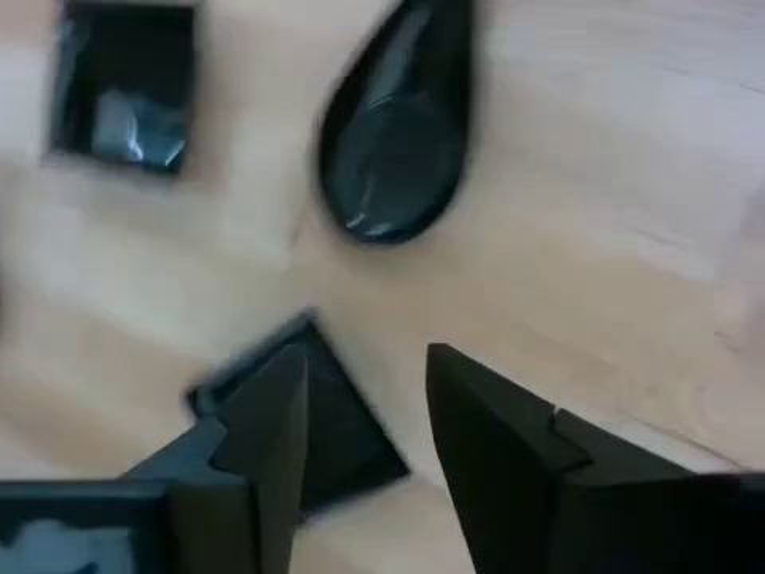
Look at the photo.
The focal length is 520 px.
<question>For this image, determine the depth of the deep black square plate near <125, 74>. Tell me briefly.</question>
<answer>The deep black square plate near <125, 74> appears at a camera distance of 189 mm.</answer>
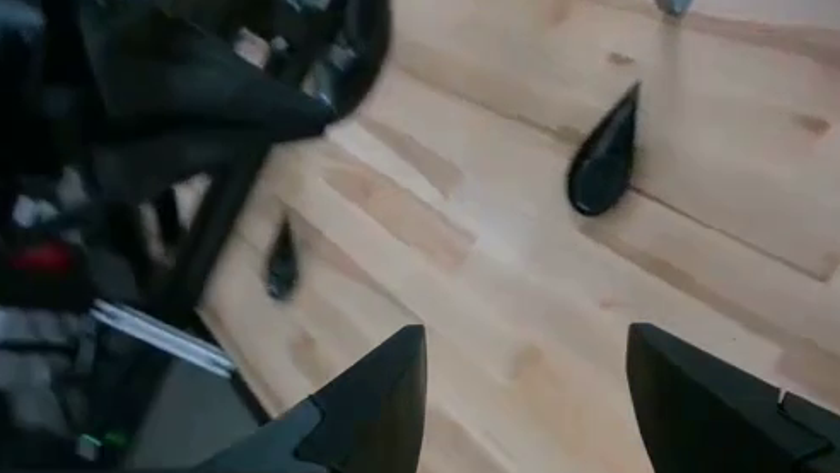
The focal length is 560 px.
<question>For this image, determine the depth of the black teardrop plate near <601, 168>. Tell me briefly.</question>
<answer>The black teardrop plate near <601, 168> appears at a camera distance of 397 mm.</answer>
